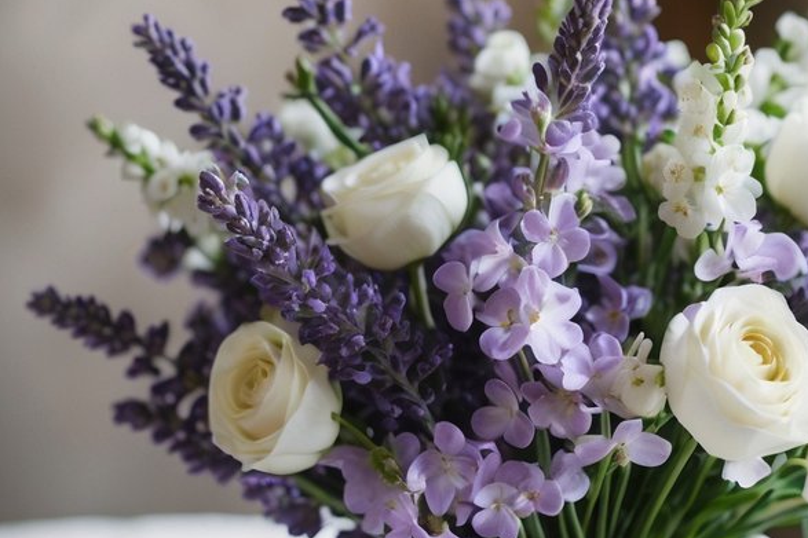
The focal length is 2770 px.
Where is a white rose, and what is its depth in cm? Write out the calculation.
Pixel: (745, 376)
Endpoints: (704, 302), (786, 449)
Span in the image = √((786 − 704)² + (449 − 302)²) = 168 px
Actual span ≈ 4.3 cm
Depth = focal length × actual span / span in the image = 2770 × 4.3 / 168 = 70.9 cm
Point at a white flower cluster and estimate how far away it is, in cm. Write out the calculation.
Pixel: (704, 160)
Endpoints: (698, 234), (705, 63)
Span in the image = √((705 − 698)² + (234 − 63)²) = 171 px
Actual span ≈ 4.5 cm
Depth = focal length × actual span / span in the image = 2770 × 4.5 / 171 = 72.9 cm
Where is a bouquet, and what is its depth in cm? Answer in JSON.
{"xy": [567, 365], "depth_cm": 70.6}
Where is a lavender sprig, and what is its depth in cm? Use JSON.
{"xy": [633, 7], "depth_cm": 76.7}
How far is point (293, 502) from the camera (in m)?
0.790
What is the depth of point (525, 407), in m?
0.730
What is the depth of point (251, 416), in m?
0.723
